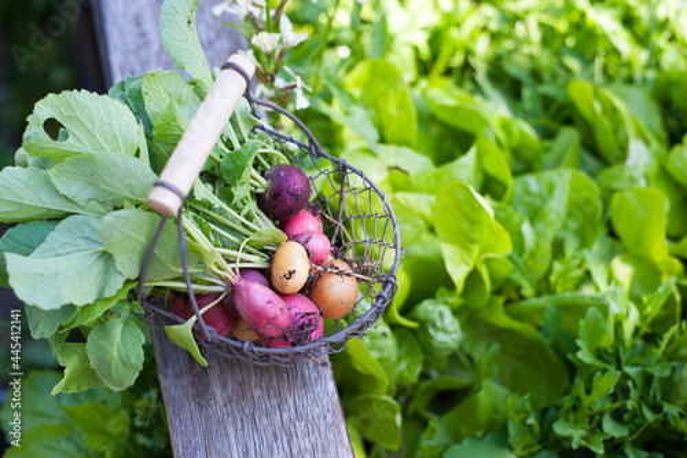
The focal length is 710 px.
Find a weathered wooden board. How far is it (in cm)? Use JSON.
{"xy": [250, 407], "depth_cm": 51.4}
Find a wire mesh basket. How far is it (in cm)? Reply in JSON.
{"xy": [345, 233], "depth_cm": 54.0}
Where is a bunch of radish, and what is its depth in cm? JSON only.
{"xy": [286, 277], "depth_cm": 46.3}
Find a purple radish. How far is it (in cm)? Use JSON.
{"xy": [261, 310], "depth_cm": 44.5}
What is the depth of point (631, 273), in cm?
74.2
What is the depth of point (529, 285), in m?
0.718
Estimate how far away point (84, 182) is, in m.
0.444
